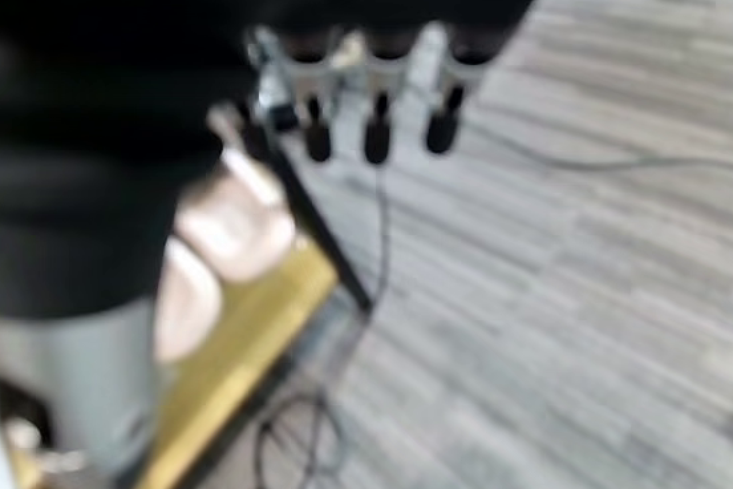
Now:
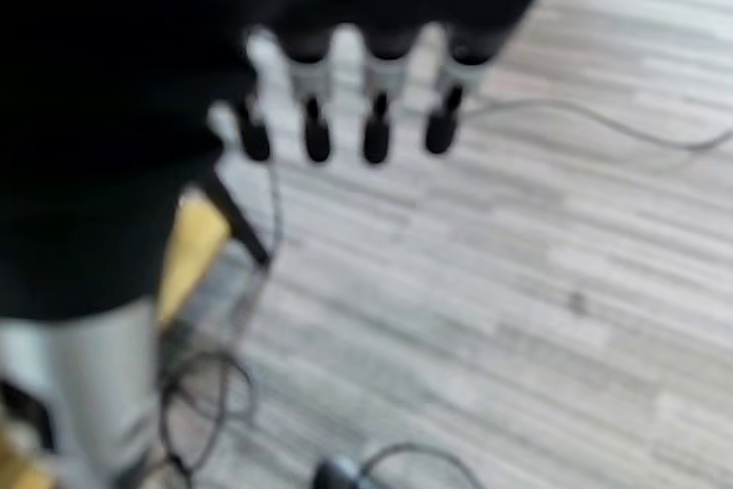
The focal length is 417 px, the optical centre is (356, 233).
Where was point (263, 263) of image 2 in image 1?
[365, 310]
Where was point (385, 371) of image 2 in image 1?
[482, 459]
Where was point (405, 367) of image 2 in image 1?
[506, 460]
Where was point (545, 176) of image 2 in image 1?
[710, 255]
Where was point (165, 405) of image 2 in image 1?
[259, 439]
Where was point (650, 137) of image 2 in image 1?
out of view
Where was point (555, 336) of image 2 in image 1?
[702, 465]
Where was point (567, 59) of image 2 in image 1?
out of view
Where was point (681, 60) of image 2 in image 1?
out of view
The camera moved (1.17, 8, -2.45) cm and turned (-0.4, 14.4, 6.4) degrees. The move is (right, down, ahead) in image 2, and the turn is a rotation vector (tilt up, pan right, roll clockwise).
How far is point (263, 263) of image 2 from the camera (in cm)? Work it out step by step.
In image 1: (365, 310)
Lens distortion: small
Corrected for the turn = (365, 310) rotated by (0.4, -14.4, -6.4) degrees = (267, 313)
Shift in y = 313 - 263 = 50 px
Pixels from centre = 313 - 233 = 80 px
Depth = (focal length * move down - pixels from centre * move ahead) / shift = (417 * 8 - 80 * (-2.45)) / 50 = (3336 - (-196)) / 50 = 3532 / 50 = 70.6 cm
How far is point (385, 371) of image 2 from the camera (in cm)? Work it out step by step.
In image 1: (482, 459)
Lens distortion: small
Corrected for the turn = (482, 459) rotated by (0.4, -14.4, -6.4) degrees = (396, 435)
Shift in y = 435 - 371 = 64 px
Pixels from centre = 435 - 233 = 202 px
Depth = (focal length * move down - pixels from centre * move ahead) / shift = (417 * 8 - 202 * (-2.45)) / 64 = (3336 - (-494.9)) / 64 = 3830.9 / 64 = 59.9 cm
